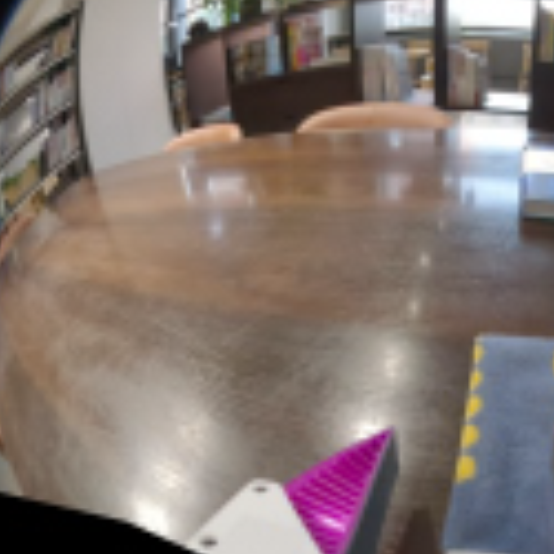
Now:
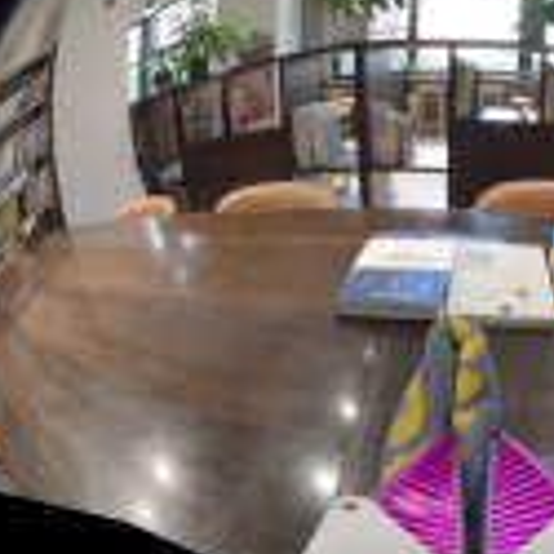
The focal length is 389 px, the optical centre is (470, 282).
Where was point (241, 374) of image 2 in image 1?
[425, 278]
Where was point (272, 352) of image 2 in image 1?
[459, 253]
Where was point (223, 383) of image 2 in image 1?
[400, 290]
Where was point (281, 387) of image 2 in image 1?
[493, 290]
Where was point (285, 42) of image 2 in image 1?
out of view
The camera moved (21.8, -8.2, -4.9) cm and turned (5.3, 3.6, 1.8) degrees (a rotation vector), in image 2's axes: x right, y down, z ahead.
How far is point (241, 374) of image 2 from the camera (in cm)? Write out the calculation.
In image 1: (425, 278)
Lens distortion: too large to triangulate
Estimated depth ≈ 40.9 cm
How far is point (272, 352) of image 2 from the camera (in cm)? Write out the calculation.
In image 1: (459, 253)
Lens distortion: too large to triangulate
Estimated depth ≈ 44.7 cm
